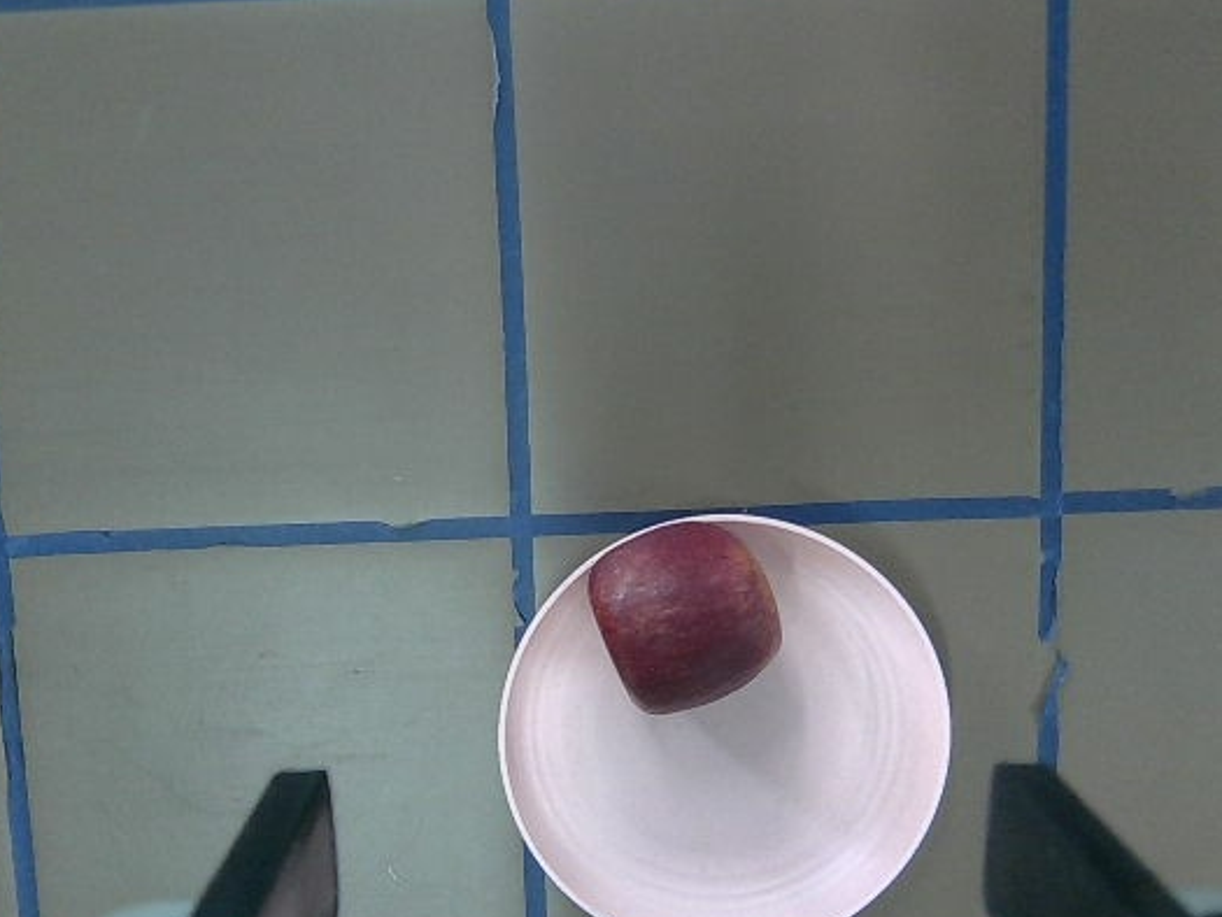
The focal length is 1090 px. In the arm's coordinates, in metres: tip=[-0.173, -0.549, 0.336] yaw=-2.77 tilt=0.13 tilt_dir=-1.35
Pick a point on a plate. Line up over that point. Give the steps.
Plate: at (729, 827)
Where the gripper would land: (612, 579)
Error right in the picture ≈ 0.055 m
Error up in the picture ≈ -0.124 m
Picture right, in the arm's axes = (cos(yaw), sin(yaw)) = (cos(-2.77), sin(-2.77)) = (-0.932, -0.363)
Picture up, in the arm's axes = (-sin(yaw), cos(yaw)) = (0.363, -0.932)
Move = error right × picture right + error up × picture up = 0.055 × (-0.932, -0.363) + (-0.124) × (0.363, -0.932) = (-0.096, 0.096) m
New position = tip + move = (-0.173, -0.549) + (-0.096, 0.096) = (-0.269, -0.453) m
Length of the move = √((-0.096)² + 0.096²) = 0.136 m
Lined up before the move (within 0.02 m)? 0.136 ≥ 0.02, so no
